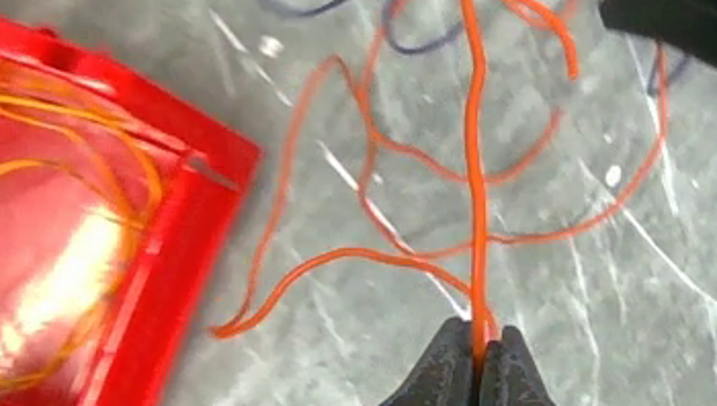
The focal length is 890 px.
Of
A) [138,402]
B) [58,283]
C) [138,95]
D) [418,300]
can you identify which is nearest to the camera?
[138,95]

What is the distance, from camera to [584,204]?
350mm

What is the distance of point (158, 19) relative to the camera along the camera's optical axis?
1.080ft

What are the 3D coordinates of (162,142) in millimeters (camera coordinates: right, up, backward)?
(-57, 18, -282)

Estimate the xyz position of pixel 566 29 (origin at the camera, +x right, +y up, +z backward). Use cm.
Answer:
(8.4, 7.0, -35.2)

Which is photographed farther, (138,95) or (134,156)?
(134,156)

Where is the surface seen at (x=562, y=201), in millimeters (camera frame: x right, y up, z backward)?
(82, 0, -349)

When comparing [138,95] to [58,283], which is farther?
[58,283]

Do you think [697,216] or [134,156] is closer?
[134,156]

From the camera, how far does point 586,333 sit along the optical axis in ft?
1.141

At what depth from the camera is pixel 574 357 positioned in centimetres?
34.7

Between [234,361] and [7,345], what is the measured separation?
7.2 cm

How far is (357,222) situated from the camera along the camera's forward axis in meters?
0.337

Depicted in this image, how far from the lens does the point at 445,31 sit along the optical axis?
0.344 metres

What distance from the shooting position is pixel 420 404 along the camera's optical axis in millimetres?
103

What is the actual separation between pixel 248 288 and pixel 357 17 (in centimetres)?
10.8

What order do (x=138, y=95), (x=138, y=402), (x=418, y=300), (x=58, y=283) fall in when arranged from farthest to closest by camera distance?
1. (x=418, y=300)
2. (x=58, y=283)
3. (x=138, y=402)
4. (x=138, y=95)

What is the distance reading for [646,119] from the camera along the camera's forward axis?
35.5cm

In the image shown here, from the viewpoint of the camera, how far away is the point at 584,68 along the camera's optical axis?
352 millimetres

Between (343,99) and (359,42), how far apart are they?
2.3 cm

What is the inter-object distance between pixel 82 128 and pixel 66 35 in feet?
0.109

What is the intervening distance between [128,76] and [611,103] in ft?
0.631

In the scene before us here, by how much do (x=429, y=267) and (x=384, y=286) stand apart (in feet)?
0.061
